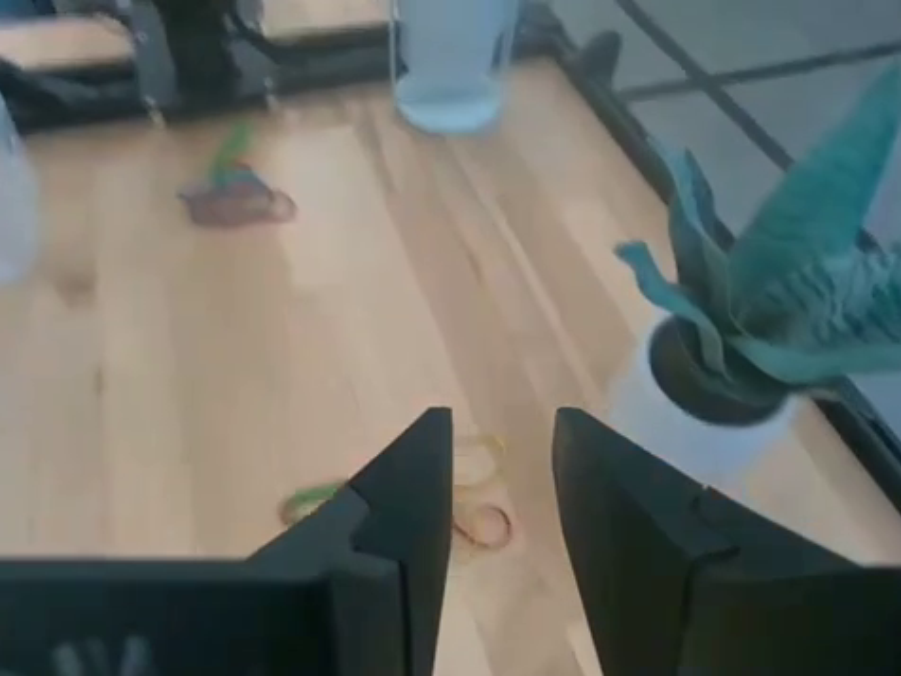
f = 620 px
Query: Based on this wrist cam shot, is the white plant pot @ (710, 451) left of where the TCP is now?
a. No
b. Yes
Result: a
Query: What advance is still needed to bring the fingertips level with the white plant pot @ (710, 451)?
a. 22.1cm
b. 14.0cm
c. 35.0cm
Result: a
